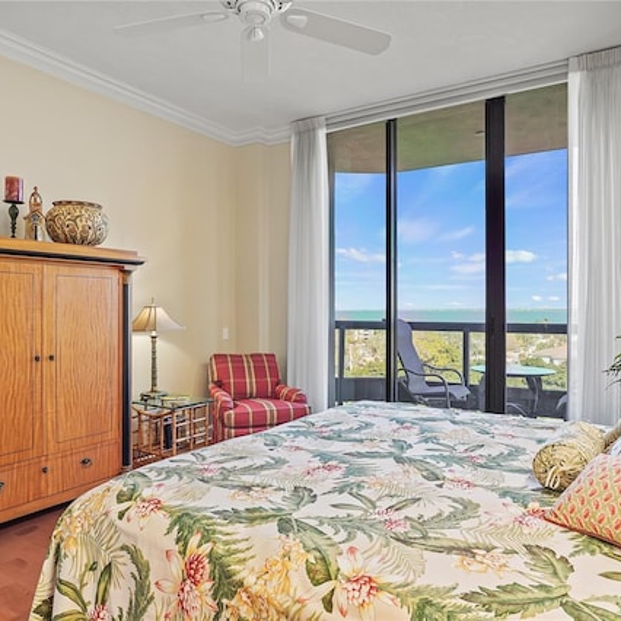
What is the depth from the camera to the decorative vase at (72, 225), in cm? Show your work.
Edges: (44, 222), (108, 222)
Physical span across the view ≈ 38.7 cm
Span in the image = 108 - 44 = 64 px
Focal length ≈ 530 px
Distance from the camera = focal length × physical span / span in the image = 530 × 38.7 / 64 = 320.5 cm
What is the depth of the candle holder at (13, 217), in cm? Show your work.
Edges: (13, 201), (11, 237)
Physical span across the view ≈ 21.5 cm
Span in the image = √((13 - 11)² + (237 - 201)²) = 36 px
Distance from the camera = focal length × physical span / span in the image = 530 × 21.5 / 36 = 316.5 cm
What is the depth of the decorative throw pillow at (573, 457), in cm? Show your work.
Edges: (599, 426), (541, 486)
Physical span across the view ≈ 25.9 cm
Span in the image = √((599 - 541)² + (486 - 426)²) = 83 px
Distance from the camera = focal length × physical span / span in the image = 530 × 25.9 / 83 = 165.4 cm
